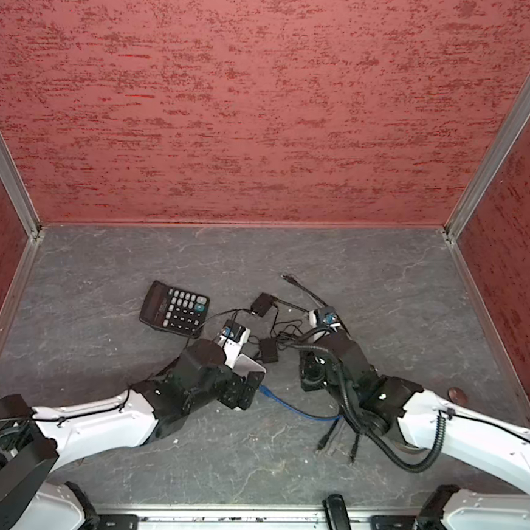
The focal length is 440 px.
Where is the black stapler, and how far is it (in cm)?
(337, 518), 74.5 cm
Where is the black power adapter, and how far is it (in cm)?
(265, 302), 106.4 cm
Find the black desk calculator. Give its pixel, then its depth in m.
(166, 308), 1.034 m
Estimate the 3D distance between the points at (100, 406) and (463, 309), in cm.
91.1
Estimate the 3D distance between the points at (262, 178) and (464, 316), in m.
0.600
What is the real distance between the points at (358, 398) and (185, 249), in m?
0.667
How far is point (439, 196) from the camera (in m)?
1.204
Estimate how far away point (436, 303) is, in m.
1.093
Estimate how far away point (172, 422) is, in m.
0.638
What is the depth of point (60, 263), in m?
1.152
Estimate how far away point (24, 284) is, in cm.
113.2
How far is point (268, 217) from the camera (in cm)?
126.0
